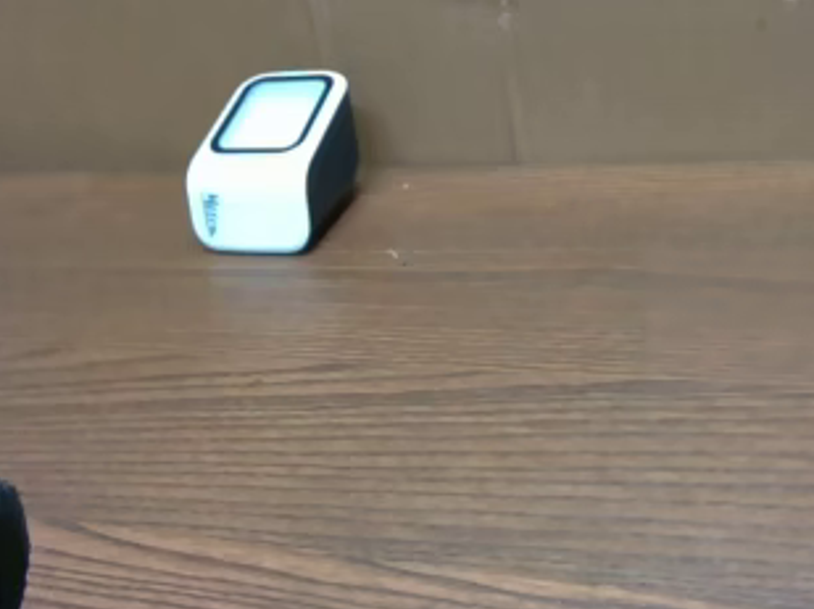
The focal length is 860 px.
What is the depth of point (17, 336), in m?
0.518
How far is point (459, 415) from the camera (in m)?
0.399
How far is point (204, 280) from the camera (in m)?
0.551
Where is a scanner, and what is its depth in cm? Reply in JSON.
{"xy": [277, 162], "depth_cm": 55.3}
